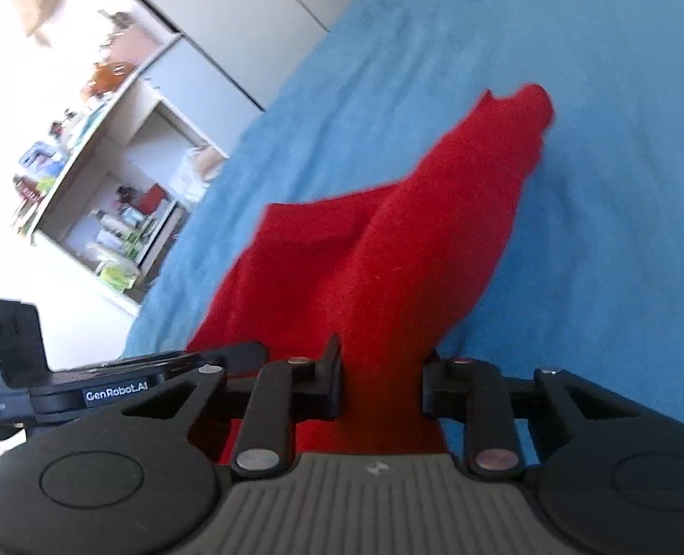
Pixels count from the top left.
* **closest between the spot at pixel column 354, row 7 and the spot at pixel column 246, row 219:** the spot at pixel column 246, row 219
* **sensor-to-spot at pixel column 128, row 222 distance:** 1156 mm
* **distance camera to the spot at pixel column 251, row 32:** 1043 mm
